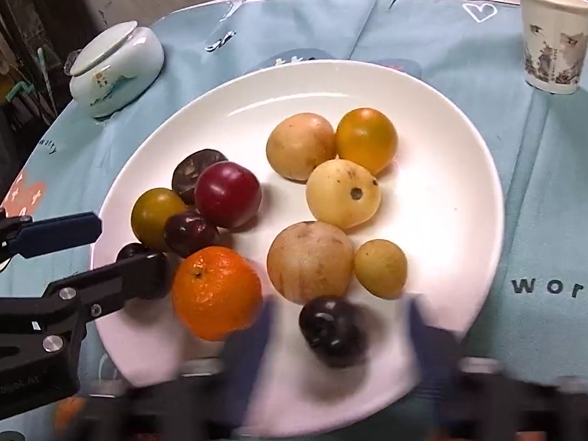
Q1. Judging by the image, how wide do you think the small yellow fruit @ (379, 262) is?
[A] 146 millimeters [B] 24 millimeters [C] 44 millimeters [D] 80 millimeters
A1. B

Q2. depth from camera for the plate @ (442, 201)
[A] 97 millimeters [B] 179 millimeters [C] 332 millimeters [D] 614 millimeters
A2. B

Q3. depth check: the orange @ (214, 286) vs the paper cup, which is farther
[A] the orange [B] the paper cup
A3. B

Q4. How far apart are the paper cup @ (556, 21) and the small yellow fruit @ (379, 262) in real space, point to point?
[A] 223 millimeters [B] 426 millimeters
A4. A

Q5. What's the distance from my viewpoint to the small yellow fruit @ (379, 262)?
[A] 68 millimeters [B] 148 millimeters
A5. B

